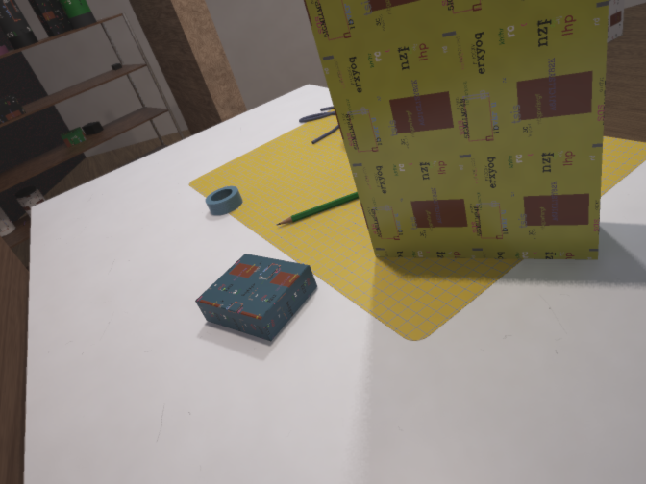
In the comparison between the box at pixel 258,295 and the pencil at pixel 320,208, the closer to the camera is the box.
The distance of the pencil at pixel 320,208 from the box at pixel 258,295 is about 181 mm.
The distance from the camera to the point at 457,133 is 363 mm.
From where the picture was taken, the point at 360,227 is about 529 mm away.
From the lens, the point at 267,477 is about 311 mm away.
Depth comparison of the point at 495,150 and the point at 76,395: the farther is the point at 76,395.
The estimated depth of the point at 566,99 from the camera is 318 mm.
